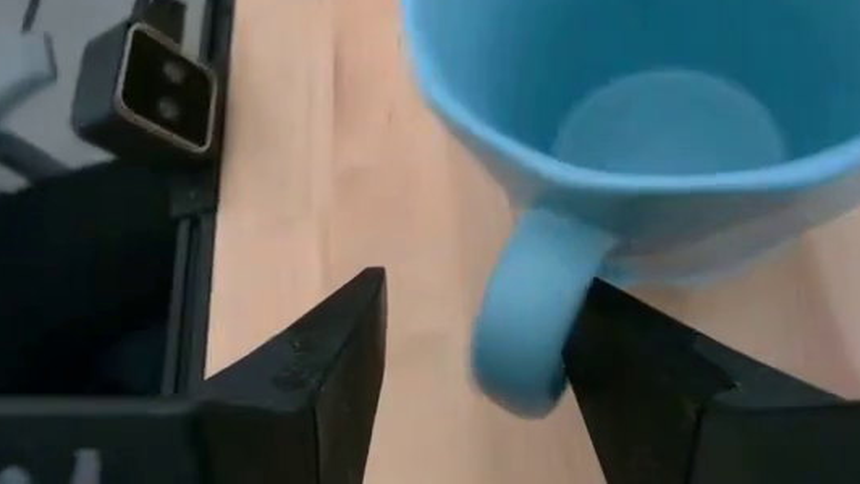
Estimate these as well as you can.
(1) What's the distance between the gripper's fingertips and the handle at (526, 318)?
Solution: 36mm
